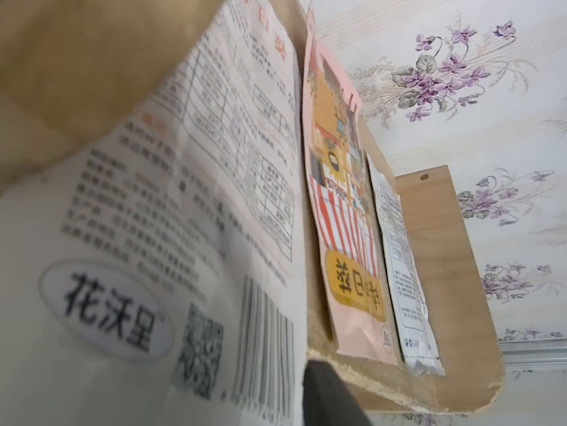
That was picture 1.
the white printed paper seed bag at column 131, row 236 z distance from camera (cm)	7.5
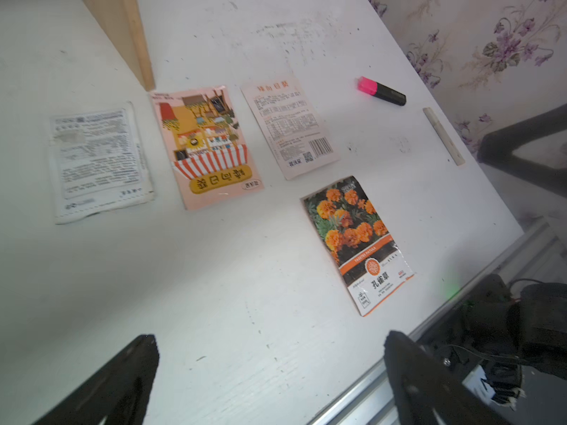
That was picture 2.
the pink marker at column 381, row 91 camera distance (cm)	47.5
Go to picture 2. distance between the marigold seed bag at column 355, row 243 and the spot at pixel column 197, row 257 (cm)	23.1
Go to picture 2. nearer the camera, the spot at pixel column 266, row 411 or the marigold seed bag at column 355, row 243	spot at pixel column 266, row 411
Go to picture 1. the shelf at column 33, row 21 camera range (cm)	3.5
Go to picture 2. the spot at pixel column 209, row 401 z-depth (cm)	25.5
